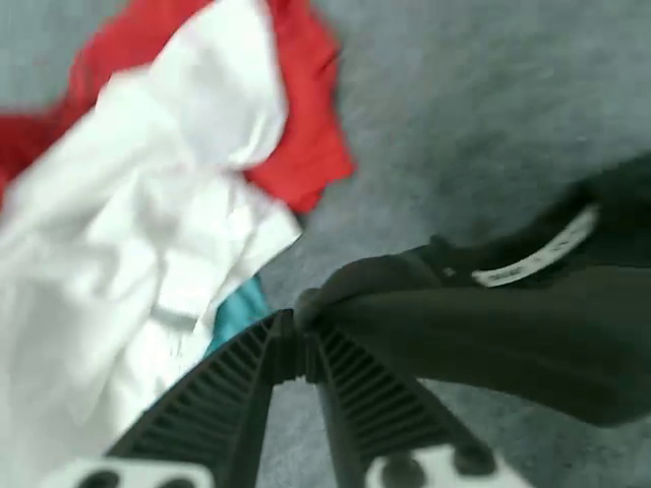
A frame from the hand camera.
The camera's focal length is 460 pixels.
Where along the depth axis is point (x=556, y=473), counting from the camera? Use cm. Digits only. Answer: 27.1
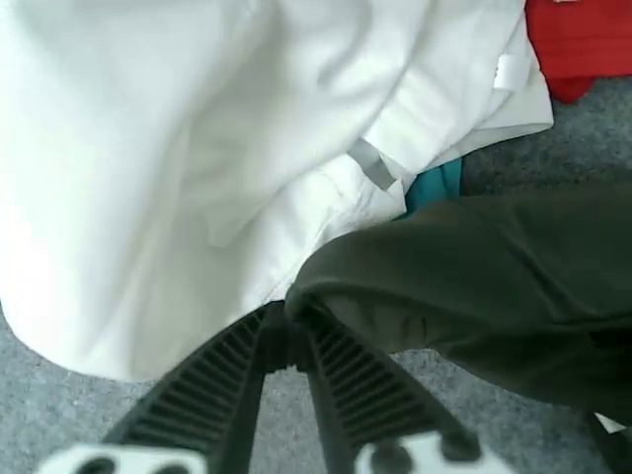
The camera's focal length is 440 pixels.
Where along the depth axis is point (x=278, y=410), counting from the camera? Use cm. Digits only. Answer: 23.3
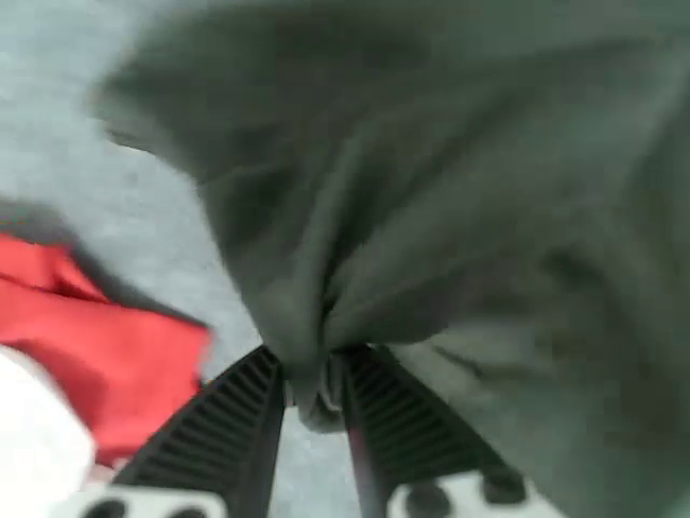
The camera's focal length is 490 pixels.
Where along the depth axis is point (x=78, y=272), counting from the camera? Use cm. Digits only. Answer: 19.8
